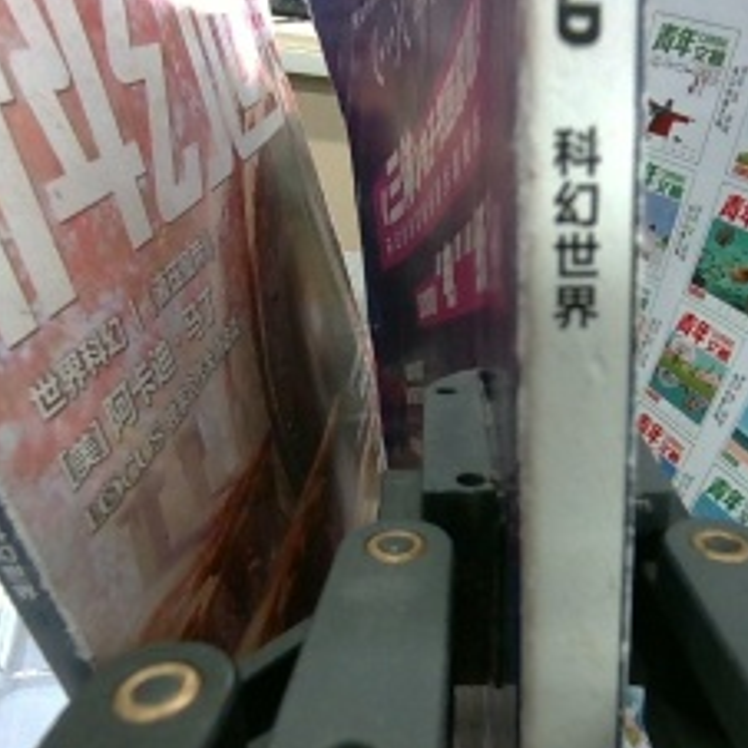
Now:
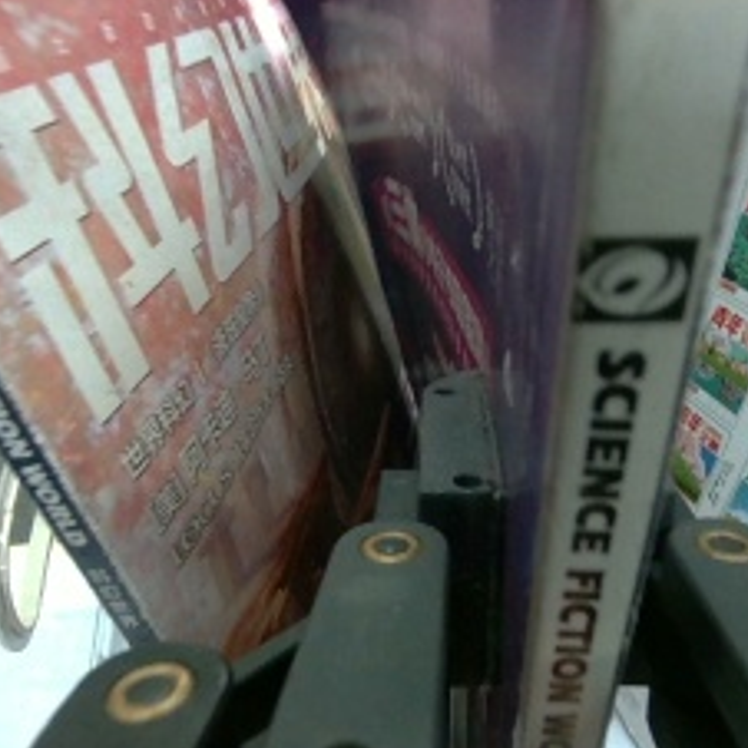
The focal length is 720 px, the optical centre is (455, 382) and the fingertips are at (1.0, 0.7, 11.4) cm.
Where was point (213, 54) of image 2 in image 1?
out of view
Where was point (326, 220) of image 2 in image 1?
[282, 189]
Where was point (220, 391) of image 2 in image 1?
[156, 341]
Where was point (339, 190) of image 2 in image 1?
[299, 165]
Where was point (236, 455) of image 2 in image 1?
[170, 416]
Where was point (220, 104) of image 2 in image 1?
[173, 33]
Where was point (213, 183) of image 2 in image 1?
[162, 114]
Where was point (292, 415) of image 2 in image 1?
[236, 385]
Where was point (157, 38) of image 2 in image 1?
out of view
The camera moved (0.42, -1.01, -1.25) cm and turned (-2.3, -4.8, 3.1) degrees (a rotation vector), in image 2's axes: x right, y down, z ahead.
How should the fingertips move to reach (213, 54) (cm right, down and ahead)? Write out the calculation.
Match in image 1: out of view, so can't triangulate
Depth ≈ 14.4 cm
Right of the camera = (x - centre x) * depth / focal length = (213 - 455) * 14.4 / 720 = -4.8 cm
Down from the camera = (y - centre y) * depth / focal length = (54 - 382) * 14.4 / 720 = -6.6 cm
From the fingertips = (right, down, depth) - fingertips = (-4.8, -6.6, 14.4) - (1.0, 0.7, 11.4) = (-5.8, -7.3, 3.0) cm
Between the fingers? no
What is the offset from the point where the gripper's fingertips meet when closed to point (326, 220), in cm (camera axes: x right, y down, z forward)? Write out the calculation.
Match in image 1: (282, 189)
Lens distortion: small
Corrected for the turn = (282, 189) rotated by (2.3, 4.8, -3.1) degrees = (332, 169)
Parallax in y = 169 - 220 = -51 px
Pixels from centre = 169 - 382 = -213 px
Depth = (focal length * move down - pixels from centre * move ahead) / parallax = (720 * (-1.01) - (-213) * (-1.25)) / (-51) = (-727.2 - 266.25) / (-51) = -993.45 / (-51) = 19.5 cm
Right of the camera = (x - centre x) * depth / focal length = (326 - 455) * 19.5 / 720 = -3.5 cm
Down from the camera = (y - centre y) * depth / focal length = (220 - 382) * 19.5 / 720 = -4.4 cm
From the fingertips = (right, down, depth) - fingertips = (-3.5, -4.4, 19.5) - (1.0, 0.7, 11.4) = (-4.5, -5.1, 8.1) cm
Between the fingers? no
